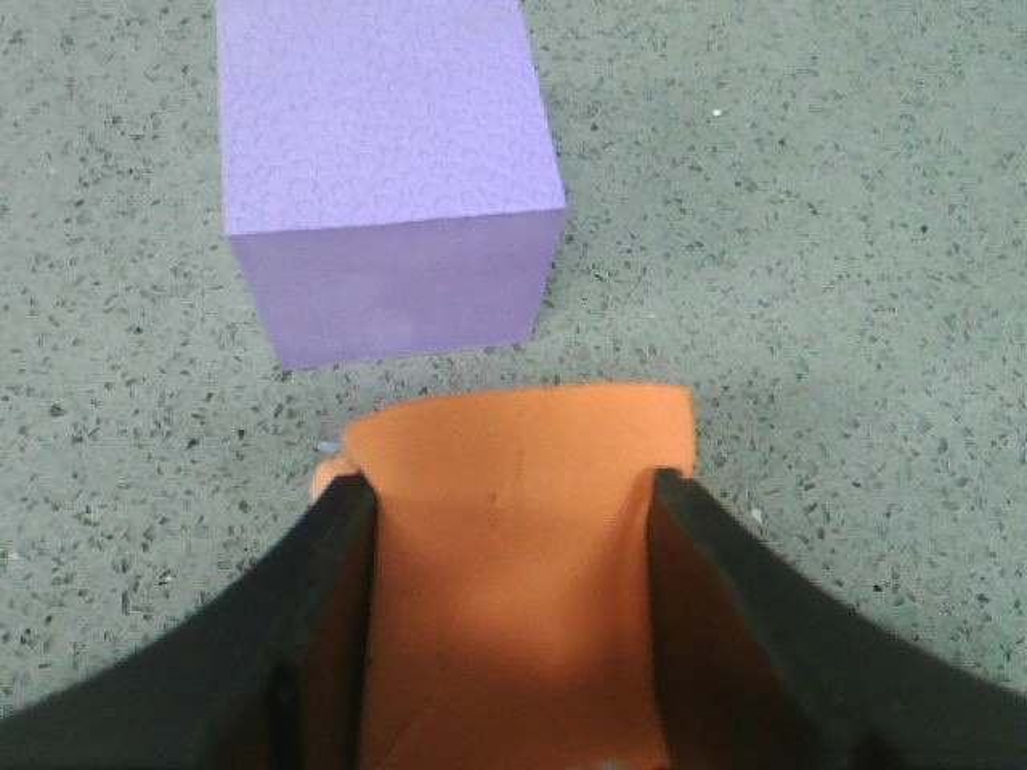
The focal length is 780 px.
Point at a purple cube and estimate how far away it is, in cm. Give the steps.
Location: (393, 188)
Opposite edges: (225, 185), (557, 171)
Size in pixels = √((557 − 225)² + (185 − 171)²) = 332 px
Real size ≈ 5.9 cm
Distance from the camera = focal length × real size / size in pixels = 780 × 5.9 / 332 = 13.9 cm
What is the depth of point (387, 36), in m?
0.157
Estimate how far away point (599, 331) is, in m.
0.201
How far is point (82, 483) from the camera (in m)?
0.173
